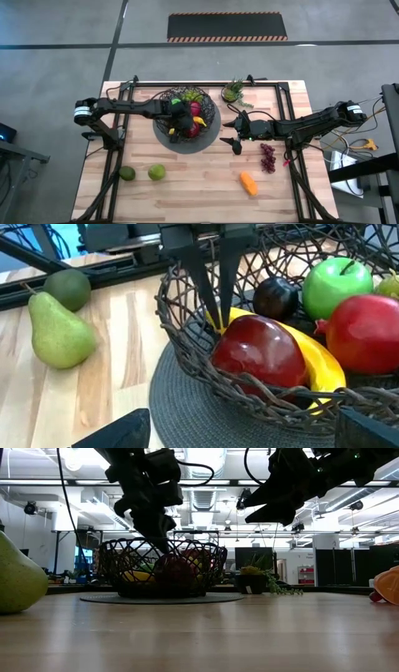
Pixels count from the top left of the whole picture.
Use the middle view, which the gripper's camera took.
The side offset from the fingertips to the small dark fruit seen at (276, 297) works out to 5.6 cm right.
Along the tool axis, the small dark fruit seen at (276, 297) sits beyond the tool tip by 27.4 cm.
